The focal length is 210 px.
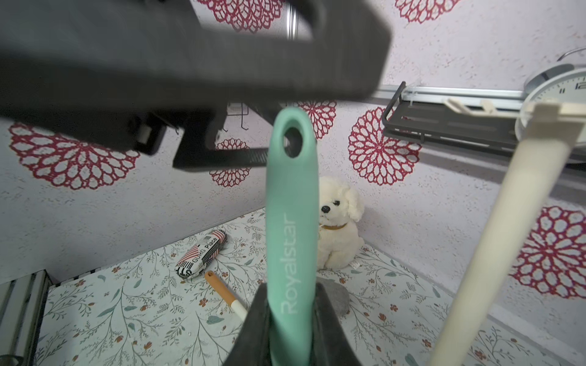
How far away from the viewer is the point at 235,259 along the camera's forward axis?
1.817 feet

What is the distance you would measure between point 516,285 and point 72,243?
1.04 metres

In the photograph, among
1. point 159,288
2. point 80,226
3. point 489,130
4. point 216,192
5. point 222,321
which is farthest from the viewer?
point 216,192

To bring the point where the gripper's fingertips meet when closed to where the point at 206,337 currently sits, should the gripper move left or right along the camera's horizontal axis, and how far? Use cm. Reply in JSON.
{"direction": "left", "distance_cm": 15.7}

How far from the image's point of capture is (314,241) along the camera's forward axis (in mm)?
71

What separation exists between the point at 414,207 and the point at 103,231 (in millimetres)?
844

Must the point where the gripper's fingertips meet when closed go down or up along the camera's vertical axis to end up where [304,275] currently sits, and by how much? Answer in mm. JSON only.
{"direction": "up", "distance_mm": 19}

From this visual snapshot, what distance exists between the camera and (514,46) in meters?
0.37

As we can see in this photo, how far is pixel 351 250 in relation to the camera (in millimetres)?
546

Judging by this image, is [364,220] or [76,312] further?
[364,220]

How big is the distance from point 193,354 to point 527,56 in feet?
2.49

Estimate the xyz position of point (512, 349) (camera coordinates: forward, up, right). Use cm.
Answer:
(38.9, -30.3, 42.3)

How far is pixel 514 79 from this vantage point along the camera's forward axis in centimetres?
37.5

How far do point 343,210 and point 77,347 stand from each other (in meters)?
0.55

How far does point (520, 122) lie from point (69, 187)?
886mm

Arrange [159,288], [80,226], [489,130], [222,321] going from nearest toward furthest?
[489,130] → [222,321] → [159,288] → [80,226]

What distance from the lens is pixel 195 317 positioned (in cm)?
41.2

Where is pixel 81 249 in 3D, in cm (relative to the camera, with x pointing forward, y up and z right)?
(53.0, -16.9, -54.2)

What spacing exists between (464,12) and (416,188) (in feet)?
1.17

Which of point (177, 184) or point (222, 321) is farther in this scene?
point (177, 184)

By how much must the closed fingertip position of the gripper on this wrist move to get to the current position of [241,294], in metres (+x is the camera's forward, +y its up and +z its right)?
(0.369, -0.193, -0.112)

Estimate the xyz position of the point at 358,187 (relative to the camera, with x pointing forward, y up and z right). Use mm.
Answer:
(670, -24, 223)

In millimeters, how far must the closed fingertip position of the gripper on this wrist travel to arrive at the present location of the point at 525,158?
146

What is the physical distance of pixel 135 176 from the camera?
0.56 meters

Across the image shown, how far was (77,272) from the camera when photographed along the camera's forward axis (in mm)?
540

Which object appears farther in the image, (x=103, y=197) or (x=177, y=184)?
(x=177, y=184)

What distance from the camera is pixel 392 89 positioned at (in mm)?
505
